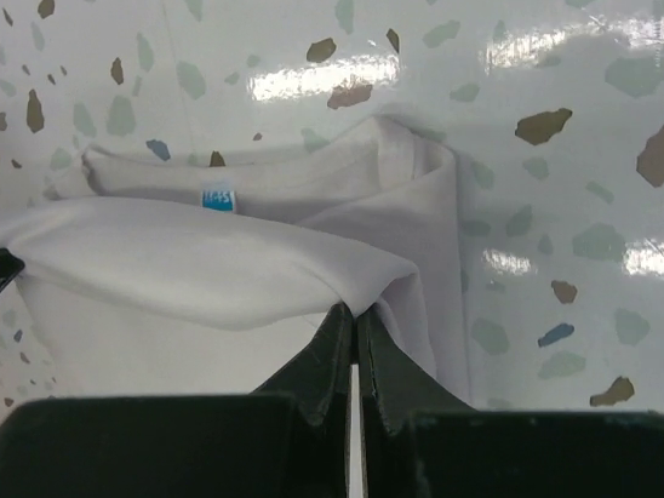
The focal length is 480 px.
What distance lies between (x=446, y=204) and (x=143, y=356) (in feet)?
0.633

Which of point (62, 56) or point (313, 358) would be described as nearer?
point (313, 358)

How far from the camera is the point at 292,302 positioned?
16.0 cm

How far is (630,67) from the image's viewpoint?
152 millimetres

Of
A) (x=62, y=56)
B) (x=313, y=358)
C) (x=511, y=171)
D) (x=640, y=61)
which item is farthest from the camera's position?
(x=62, y=56)

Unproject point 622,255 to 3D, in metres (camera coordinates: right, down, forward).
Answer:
(0.108, 0.002, 0.171)

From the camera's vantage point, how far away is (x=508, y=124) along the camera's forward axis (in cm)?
17.4

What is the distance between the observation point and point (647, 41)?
14.8cm

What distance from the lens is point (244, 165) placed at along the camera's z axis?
0.755 ft

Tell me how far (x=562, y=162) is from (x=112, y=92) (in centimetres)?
22.0

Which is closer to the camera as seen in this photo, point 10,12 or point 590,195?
point 590,195

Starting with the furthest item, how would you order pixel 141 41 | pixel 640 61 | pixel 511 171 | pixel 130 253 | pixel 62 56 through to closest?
pixel 62 56 → pixel 141 41 → pixel 130 253 → pixel 511 171 → pixel 640 61

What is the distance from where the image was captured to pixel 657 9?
0.474 ft

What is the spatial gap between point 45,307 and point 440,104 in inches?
9.51

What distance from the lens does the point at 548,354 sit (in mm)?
195

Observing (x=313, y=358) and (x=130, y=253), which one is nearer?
(x=313, y=358)

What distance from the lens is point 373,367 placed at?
0.092 metres

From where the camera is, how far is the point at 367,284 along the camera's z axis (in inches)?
5.65

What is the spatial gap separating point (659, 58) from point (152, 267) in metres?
0.198

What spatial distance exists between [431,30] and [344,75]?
0.128 feet

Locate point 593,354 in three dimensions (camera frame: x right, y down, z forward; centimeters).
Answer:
(10.7, 4.3, 18.7)

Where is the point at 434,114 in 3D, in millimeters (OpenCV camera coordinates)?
(40, -52, 185)

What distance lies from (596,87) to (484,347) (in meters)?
0.113
